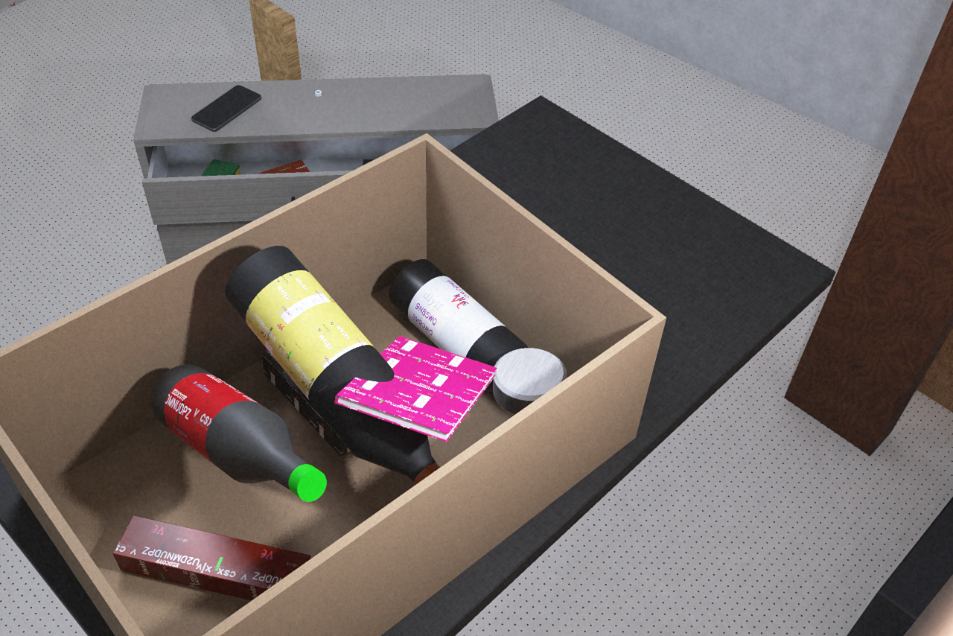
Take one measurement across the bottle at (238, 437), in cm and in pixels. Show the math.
Real size ≈ 7.2 cm
Edge pixels: (219, 467), (261, 405)
Apparent size = √((261 - 219)² + (467 - 405)²) = 75 px
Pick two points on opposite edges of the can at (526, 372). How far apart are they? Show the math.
Real size ≈ 8.6 cm
Edge pixels: (493, 396), (552, 354)
Apparent size = √((552 - 493)² + (396 - 354)²) = 72 px
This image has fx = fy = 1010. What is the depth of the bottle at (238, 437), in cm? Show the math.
Distance from the camera = focal length · real size / apparent size = 1010 · 7.2 / 75 = 97.0 cm
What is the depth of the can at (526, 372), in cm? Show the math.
Distance from the camera = focal length · real size / apparent size = 1010 · 8.6 / 72 = 120.6 cm
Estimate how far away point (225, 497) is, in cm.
115.8
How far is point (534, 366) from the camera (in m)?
1.169
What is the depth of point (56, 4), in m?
3.533
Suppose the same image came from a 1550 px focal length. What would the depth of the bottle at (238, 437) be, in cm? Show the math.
Distance from the camera = focal length · real size / apparent size = 1550 · 7.2 / 75 = 148.8 cm
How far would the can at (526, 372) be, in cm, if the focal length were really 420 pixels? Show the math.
Distance from the camera = focal length · real size / apparent size = 420 · 8.6 / 72 = 50.2 cm
